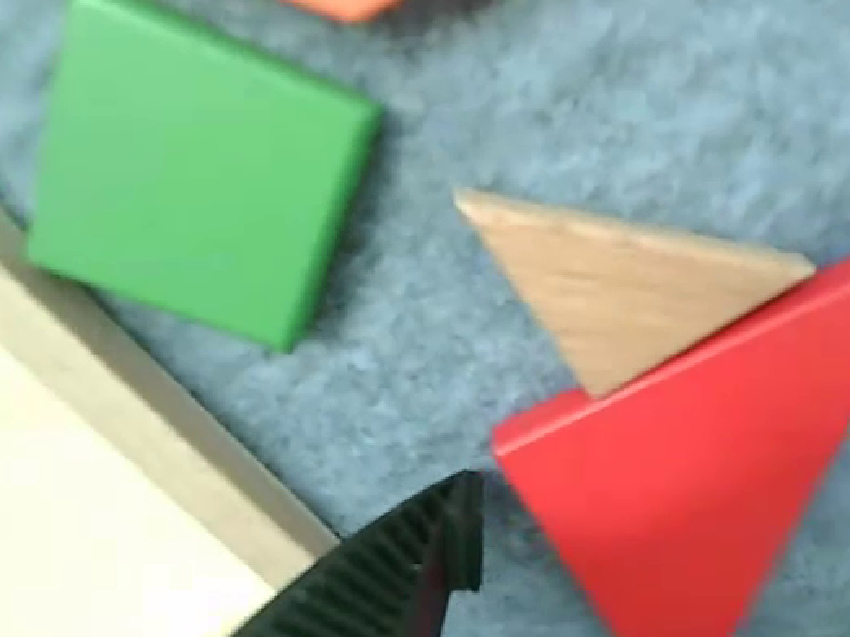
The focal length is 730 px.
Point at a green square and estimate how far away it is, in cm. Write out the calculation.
Location: (202, 160)
Edge pixels: (143, 302), (233, 40)
Size in pixels = √((233 - 143)² + (302 - 40)²) = 277 px
Actual size ≈ 3.6 cm
Depth = focal length · actual size / size in pixels = 730 · 3.6 / 277 = 9.5 cm
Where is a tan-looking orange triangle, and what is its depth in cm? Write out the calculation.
Location: (626, 294)
Edge pixels: (604, 393), (637, 225)
Size in pixels = √((637 - 604)² + (393 - 225)²) = 171 px
Actual size ≈ 2.4 cm
Depth = focal length · actual size / size in pixels = 730 · 2.4 / 171 = 10.2 cm
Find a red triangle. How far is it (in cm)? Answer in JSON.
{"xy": [668, 486], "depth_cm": 11.3}
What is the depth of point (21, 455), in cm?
11.5
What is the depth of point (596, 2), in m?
0.09
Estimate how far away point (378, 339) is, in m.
0.11
